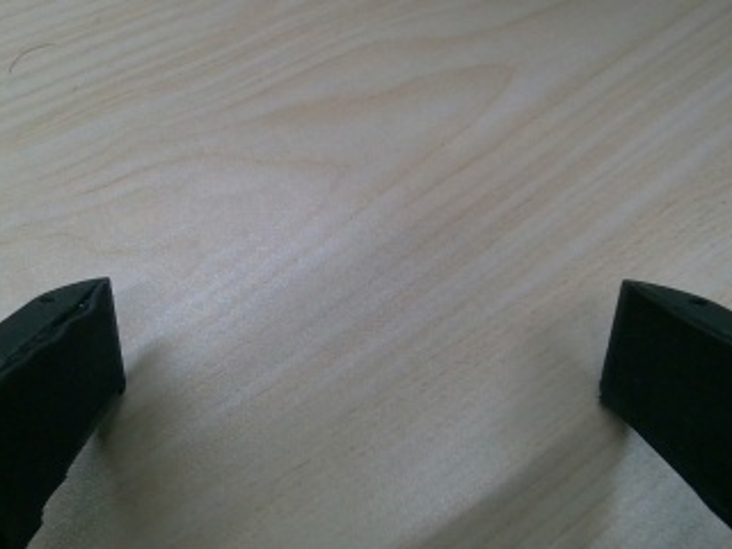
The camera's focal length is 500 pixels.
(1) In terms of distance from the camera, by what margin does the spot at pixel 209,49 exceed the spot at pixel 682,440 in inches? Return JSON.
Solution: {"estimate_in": 2.3}
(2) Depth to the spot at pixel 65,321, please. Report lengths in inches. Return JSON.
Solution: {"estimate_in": 2.7}
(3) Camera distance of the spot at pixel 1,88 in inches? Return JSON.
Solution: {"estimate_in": 4.8}
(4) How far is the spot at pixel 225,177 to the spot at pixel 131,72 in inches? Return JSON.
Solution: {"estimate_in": 1.8}
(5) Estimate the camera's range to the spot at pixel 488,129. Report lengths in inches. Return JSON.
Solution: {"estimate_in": 5.0}
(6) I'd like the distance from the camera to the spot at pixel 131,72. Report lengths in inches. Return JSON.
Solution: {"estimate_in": 5.0}
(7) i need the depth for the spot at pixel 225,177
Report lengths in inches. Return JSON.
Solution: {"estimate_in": 4.5}
